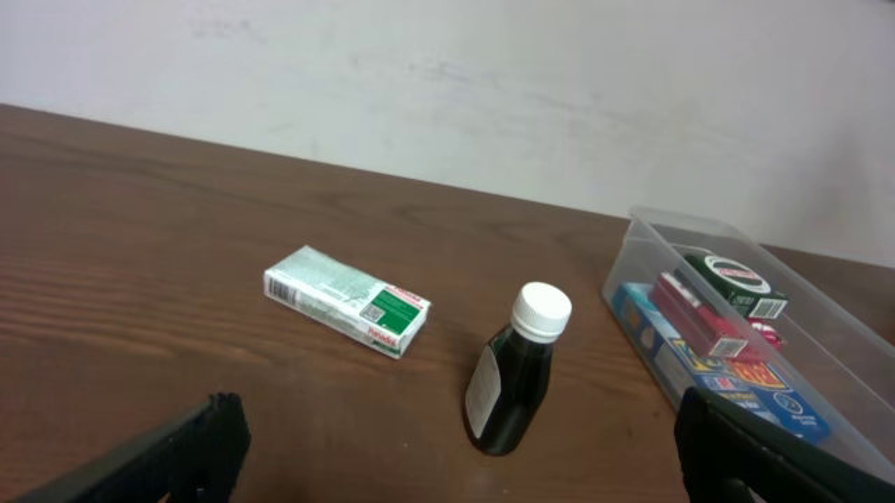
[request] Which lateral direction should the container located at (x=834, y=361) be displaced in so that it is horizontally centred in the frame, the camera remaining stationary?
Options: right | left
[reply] left
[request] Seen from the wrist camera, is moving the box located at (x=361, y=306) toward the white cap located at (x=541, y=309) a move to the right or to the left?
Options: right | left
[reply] right
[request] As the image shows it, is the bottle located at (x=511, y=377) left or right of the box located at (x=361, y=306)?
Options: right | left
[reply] right
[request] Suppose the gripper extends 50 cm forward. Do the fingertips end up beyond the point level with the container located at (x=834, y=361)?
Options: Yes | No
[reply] Yes
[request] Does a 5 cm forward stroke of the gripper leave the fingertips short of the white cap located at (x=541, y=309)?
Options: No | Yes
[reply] Yes
